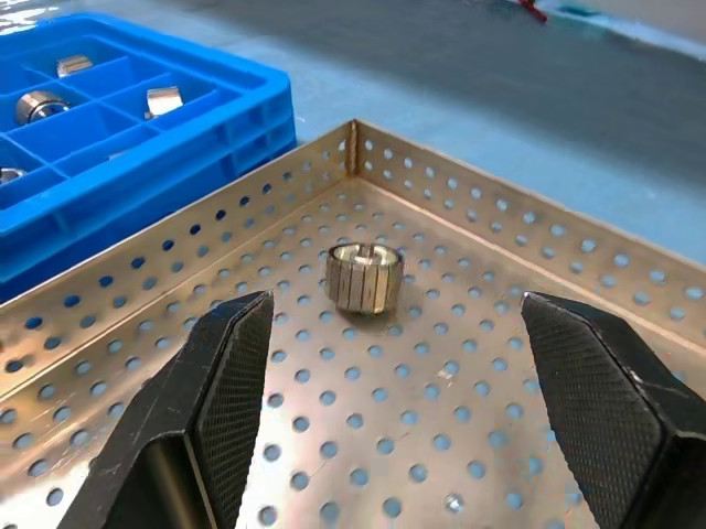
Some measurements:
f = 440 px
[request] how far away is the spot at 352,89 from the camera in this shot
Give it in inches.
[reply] Estimated at 14.3 inches.
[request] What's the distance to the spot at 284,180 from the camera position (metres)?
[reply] It's roughly 0.236 metres from the lens.
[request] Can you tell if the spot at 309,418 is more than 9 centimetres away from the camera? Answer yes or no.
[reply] Yes.
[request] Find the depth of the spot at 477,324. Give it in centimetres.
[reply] The depth is 20.1 centimetres.
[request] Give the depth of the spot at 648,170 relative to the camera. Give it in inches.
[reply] About 10.9 inches.
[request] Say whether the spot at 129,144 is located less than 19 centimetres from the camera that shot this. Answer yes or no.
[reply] No.
